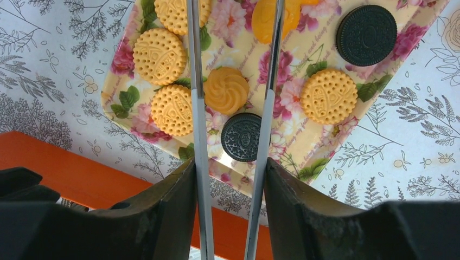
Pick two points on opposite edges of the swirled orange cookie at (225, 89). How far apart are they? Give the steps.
True size ≈ 4.0 cm
Endpoints: (216, 111), (235, 69)
Size in pixels = √((235 − 216)² + (111 − 69)²) = 46 px
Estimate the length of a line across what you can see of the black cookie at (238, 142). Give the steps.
True size ≈ 4.6 cm
Endpoints: (236, 160), (243, 112)
Size in pixels = √((243 − 236)² + (160 − 112)²) = 49 px
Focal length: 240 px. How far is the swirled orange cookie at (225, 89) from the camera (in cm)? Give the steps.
Distance from the camera = focal length × true size ÷ size in pixels = 240 × 4.0 ÷ 46 = 20.9 cm
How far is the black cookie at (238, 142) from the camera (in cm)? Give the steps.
Distance from the camera = focal length × true size ÷ size in pixels = 240 × 4.6 ÷ 49 = 22.5 cm
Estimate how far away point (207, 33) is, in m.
0.20
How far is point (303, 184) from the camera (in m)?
0.10
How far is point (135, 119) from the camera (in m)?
0.23
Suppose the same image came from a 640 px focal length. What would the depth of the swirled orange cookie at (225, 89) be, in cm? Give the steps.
Distance from the camera = focal length × true size ÷ size in pixels = 640 × 4.0 ÷ 46 = 55.7 cm
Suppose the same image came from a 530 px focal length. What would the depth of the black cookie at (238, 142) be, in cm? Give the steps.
Distance from the camera = focal length × true size ÷ size in pixels = 530 × 4.6 ÷ 49 = 49.8 cm
